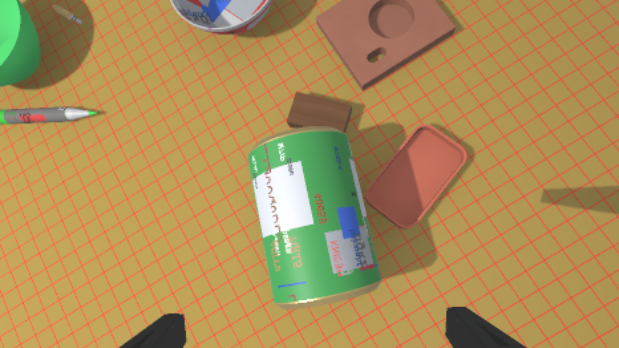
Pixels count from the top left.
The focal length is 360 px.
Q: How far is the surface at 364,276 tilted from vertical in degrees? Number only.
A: 43
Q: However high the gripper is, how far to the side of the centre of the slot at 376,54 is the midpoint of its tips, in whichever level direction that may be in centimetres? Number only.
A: 18
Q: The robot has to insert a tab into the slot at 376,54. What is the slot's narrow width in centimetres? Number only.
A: 1
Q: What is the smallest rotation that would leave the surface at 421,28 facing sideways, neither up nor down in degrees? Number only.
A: 89
